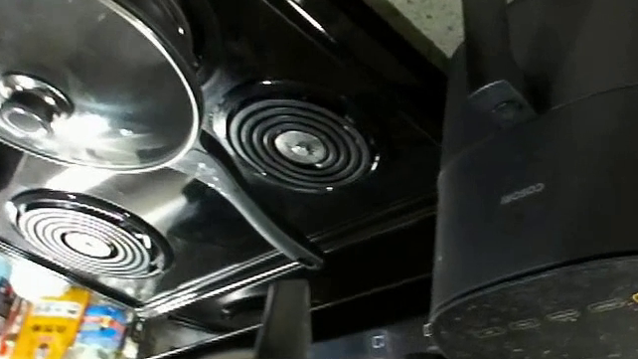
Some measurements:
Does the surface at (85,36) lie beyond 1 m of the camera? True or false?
False.
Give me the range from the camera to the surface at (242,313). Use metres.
Close to 1.22 m.
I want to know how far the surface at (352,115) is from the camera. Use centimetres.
Its depth is about 74 cm.
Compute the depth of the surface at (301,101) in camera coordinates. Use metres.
Approximately 0.73 m.
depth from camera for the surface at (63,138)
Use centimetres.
About 73 cm from the camera.
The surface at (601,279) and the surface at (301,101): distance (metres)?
The distance is about 0.37 m.
